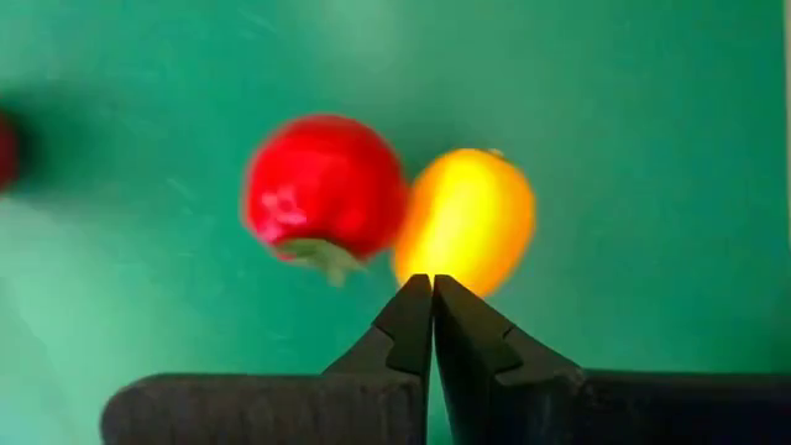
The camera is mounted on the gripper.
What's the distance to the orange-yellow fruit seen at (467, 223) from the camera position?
The camera is 165 millimetres from the orange-yellow fruit seen at (467, 223).
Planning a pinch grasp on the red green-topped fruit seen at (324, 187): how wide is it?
About 65 millimetres across.
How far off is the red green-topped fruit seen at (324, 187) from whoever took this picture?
Roughly 149 millimetres.
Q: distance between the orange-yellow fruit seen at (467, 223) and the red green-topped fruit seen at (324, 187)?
It comes to 60 millimetres.
